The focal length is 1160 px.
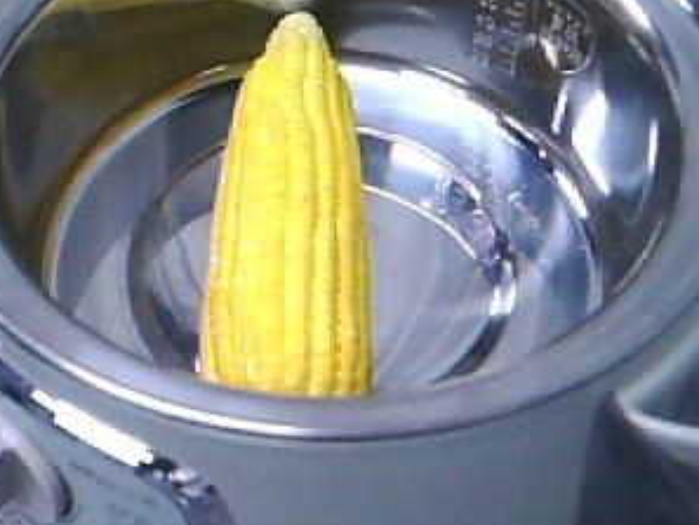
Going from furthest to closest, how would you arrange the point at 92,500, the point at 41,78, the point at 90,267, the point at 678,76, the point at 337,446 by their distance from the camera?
the point at 90,267
the point at 41,78
the point at 678,76
the point at 92,500
the point at 337,446

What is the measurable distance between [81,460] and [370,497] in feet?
0.23

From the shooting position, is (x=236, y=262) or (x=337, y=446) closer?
(x=337, y=446)

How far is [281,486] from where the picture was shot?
0.28 m

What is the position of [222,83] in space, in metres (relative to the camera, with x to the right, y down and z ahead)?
(-0.048, -0.068, 0.435)

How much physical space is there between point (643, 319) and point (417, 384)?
108mm

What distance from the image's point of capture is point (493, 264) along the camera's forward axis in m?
0.41

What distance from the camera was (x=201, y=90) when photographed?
1.423 ft

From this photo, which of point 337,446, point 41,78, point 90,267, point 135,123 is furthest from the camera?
point 135,123

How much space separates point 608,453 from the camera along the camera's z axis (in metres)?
0.11

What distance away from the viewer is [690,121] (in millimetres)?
326

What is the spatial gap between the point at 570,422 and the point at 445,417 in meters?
0.04

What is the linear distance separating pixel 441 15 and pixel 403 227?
0.251ft

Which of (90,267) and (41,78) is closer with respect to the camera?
(41,78)

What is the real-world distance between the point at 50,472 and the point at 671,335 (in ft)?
0.52

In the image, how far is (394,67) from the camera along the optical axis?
0.43m

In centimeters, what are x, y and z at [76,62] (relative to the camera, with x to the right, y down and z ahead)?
(-9.2, -6.8, 38.3)

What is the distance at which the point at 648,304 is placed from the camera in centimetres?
28.6

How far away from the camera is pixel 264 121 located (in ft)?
1.25

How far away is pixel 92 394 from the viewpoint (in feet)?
0.88

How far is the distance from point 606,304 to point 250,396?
3.53 inches

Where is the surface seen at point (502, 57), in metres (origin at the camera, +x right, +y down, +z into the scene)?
(0.053, -0.072, 0.409)

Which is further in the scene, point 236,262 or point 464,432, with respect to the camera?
point 236,262
